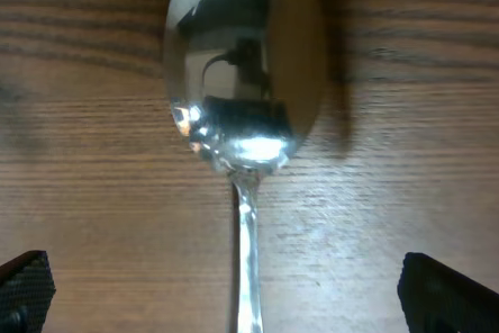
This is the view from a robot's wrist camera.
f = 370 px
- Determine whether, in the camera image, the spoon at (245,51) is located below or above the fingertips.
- In the camera image, the spoon at (245,51) is above the fingertips.
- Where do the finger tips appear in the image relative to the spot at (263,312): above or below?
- The finger tips appear above the spot at (263,312) in the image.
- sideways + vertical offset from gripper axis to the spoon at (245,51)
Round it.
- 1 centimeter right; 5 centimeters up.
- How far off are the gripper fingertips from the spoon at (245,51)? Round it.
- 6 centimeters.
